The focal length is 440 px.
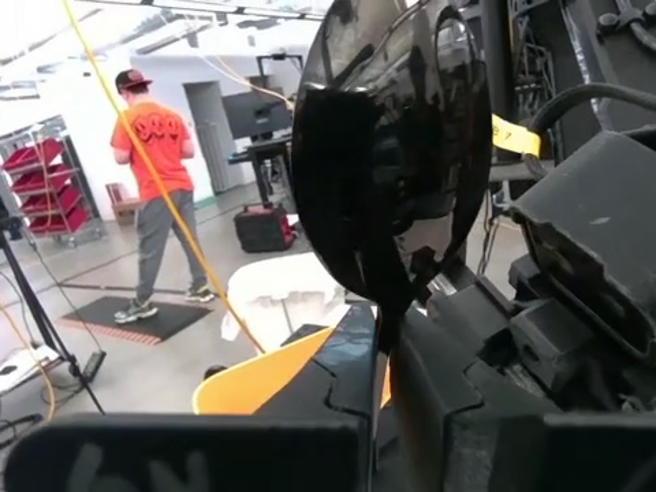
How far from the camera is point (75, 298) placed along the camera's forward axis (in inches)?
155.82

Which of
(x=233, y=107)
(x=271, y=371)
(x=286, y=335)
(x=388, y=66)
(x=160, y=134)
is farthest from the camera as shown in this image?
(x=233, y=107)

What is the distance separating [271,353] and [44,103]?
248.94 inches

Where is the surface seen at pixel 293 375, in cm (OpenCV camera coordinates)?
(-3.8, 14.1, 48.3)

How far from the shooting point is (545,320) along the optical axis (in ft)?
0.483

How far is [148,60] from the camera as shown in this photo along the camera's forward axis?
17.809 ft

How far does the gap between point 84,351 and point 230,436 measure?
3.348m

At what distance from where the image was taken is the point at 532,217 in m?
0.125

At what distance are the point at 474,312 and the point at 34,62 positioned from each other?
6.689m

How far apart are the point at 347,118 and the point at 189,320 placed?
3.201 metres

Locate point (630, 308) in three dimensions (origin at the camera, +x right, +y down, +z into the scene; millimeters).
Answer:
(75, 15, 107)

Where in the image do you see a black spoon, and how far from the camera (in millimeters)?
[392,151], 81 millimeters

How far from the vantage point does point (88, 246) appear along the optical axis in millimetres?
5439

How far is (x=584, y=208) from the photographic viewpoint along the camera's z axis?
0.383 feet

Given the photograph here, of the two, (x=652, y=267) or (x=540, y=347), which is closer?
(x=652, y=267)

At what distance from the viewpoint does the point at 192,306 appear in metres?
3.318

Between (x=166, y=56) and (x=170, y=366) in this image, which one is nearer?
(x=170, y=366)

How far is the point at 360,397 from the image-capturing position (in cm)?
6.2
